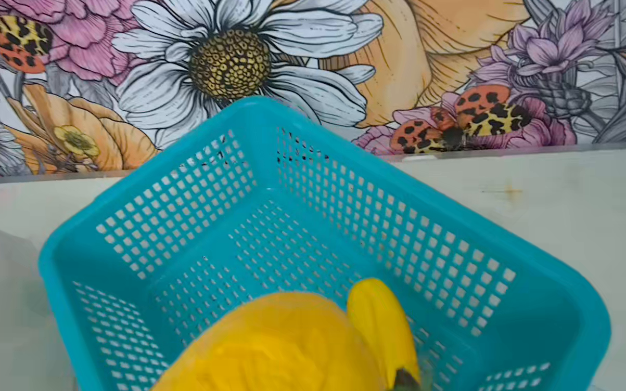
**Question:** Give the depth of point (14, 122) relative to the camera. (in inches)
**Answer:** about 19.0 in

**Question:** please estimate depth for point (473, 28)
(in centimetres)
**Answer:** about 34.7 cm

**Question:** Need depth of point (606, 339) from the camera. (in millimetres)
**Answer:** about 198 mm

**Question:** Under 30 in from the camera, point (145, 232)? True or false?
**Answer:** true

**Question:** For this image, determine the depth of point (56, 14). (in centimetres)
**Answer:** about 36.0 cm

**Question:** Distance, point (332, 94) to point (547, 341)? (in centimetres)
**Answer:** about 29.4 cm

